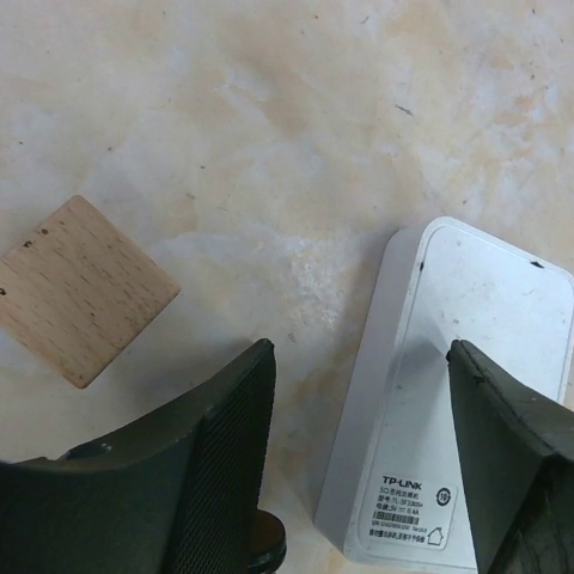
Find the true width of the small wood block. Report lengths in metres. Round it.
0.03 m.
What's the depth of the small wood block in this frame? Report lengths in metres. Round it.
0.11 m.
